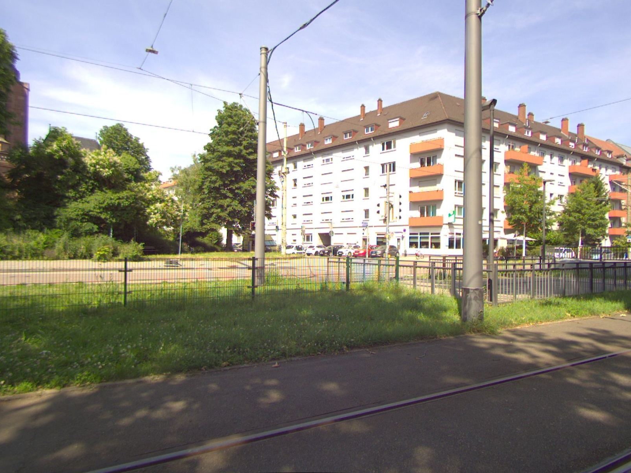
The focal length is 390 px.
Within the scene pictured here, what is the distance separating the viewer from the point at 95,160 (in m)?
28.2

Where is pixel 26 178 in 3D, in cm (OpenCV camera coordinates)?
(-2443, -471, 3213)

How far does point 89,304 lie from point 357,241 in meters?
47.1

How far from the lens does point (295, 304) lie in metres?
8.05

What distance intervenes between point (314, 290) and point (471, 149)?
17.5ft

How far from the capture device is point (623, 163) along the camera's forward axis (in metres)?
69.7

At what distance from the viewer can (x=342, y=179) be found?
56.7 meters

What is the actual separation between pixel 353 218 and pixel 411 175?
1055 cm

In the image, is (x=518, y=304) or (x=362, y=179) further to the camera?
(x=362, y=179)

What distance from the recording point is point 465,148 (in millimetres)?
6804

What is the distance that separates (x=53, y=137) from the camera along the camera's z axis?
2933 cm

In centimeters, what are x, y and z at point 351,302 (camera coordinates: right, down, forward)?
(79, 138, 851)

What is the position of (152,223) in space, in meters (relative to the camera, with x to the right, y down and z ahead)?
(-13.08, -1.01, 30.67)

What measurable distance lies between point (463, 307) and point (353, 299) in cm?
265

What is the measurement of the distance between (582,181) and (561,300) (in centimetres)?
5385

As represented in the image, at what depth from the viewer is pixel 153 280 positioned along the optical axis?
14.0m

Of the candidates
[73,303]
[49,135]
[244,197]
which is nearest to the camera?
[73,303]

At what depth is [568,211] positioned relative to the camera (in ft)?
143

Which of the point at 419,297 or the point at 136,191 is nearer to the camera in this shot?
the point at 419,297

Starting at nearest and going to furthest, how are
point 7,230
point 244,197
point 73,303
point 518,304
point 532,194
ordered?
point 73,303 → point 518,304 → point 7,230 → point 532,194 → point 244,197

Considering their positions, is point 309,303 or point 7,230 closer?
point 309,303

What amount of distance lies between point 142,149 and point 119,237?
4088cm

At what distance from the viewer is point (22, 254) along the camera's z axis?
25094 millimetres
